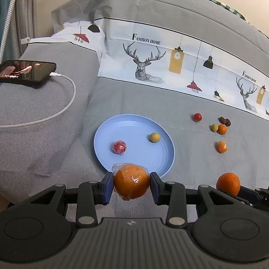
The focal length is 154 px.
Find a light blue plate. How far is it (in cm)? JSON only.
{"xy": [137, 151], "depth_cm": 38.2}
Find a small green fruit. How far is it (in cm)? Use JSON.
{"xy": [214, 127], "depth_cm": 49.4}
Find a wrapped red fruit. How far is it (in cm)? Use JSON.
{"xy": [119, 147], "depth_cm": 35.3}
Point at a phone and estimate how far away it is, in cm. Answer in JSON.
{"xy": [22, 71], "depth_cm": 23.4}
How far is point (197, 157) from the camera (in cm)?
41.5
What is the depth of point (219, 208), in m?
0.06
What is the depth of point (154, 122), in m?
0.43
